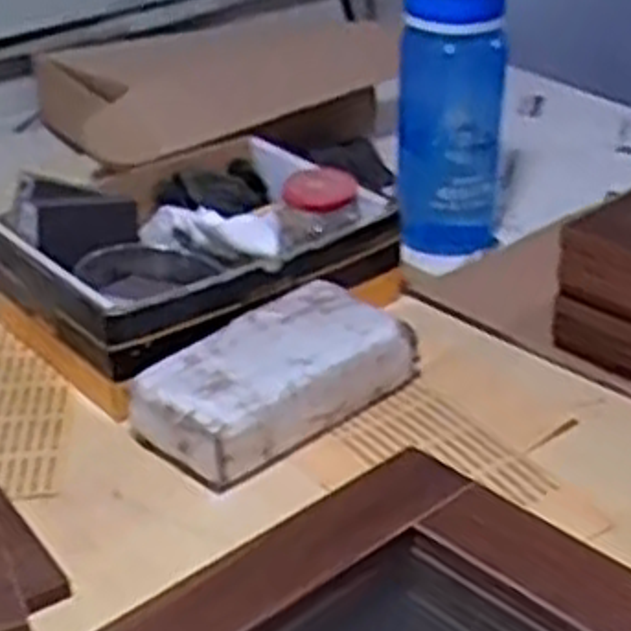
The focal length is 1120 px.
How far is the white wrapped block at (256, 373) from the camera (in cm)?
87.4
